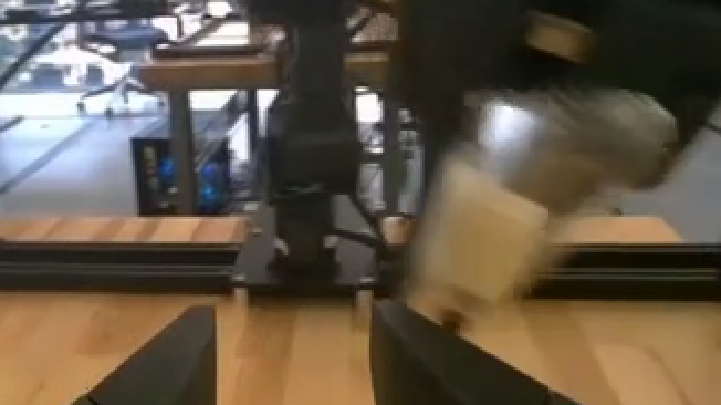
(1) What depth would a depth sensor at the camera report for point 511,167? In centimeters, please. A rough figure will do. Don't use digits.
Solution: Fifteen centimetres
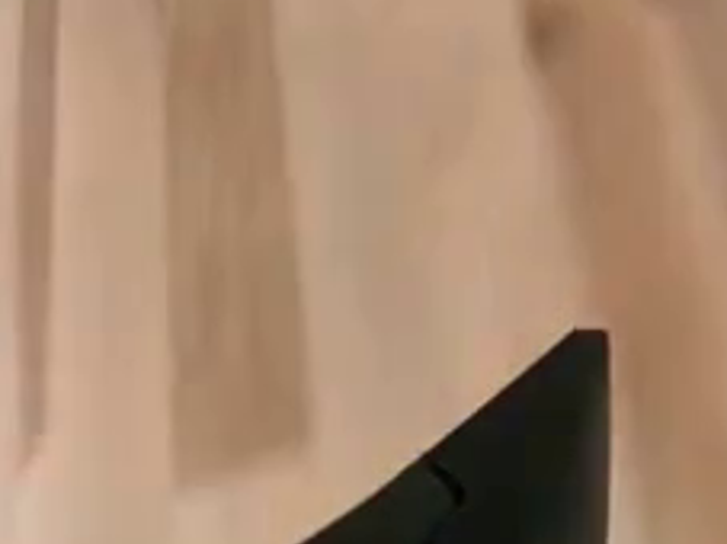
(2) What depth would a depth sensor at the camera report for point 587,308? In centimeters, please. A rough figure will do. Don't use digits.
Solution: Thirty centimetres
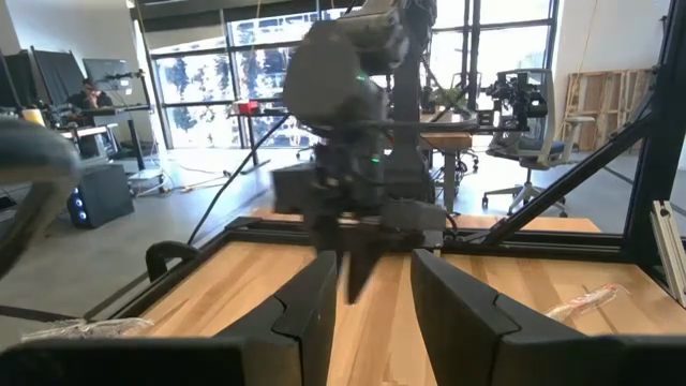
(3) What depth would a depth sensor at the camera report for point 215,53? In centimeters, please. A rough figure will do. Don't use digits.
Solution: Four hundred eighty-seven centimetres
